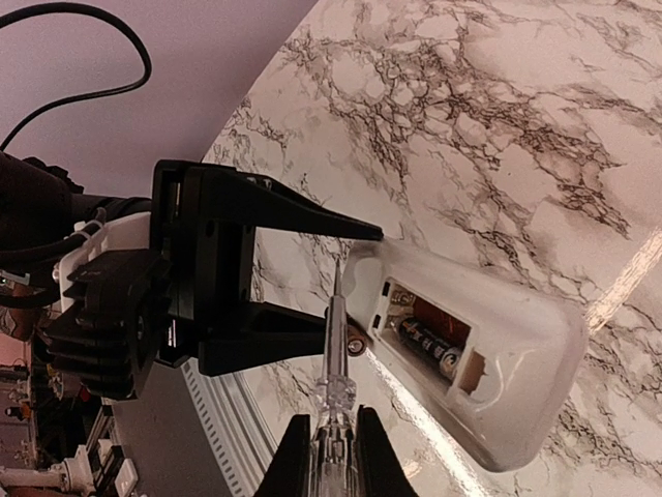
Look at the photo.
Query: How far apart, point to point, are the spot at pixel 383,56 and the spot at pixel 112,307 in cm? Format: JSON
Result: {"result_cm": 40.4}
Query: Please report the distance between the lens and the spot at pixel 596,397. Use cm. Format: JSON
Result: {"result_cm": 18.3}
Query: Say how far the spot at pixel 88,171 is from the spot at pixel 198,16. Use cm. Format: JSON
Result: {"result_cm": 34.5}
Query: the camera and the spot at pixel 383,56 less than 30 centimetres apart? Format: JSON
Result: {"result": false}
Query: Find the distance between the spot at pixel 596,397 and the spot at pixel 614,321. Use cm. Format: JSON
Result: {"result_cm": 5.5}
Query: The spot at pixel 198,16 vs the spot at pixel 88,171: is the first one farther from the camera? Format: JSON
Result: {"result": false}
